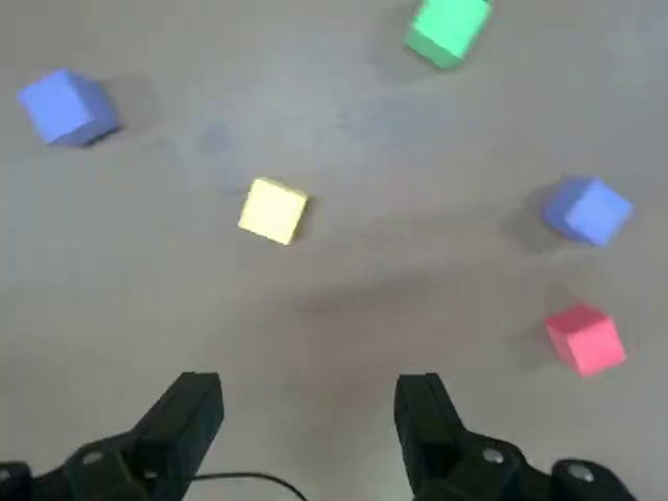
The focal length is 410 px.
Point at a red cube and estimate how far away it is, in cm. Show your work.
Location: (587, 338)
Edges: (571, 306), (599, 370)
Size in the image = sqrt((599 - 571)^2 + (370 - 306)^2) = 70 px
Actual size ≈ 8.8 cm
Depth = focal length * actual size / size in the image = 410 * 8.8 / 70 = 51.5 cm
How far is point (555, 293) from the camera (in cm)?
55.3
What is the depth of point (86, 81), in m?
0.466
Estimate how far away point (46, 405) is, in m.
0.579
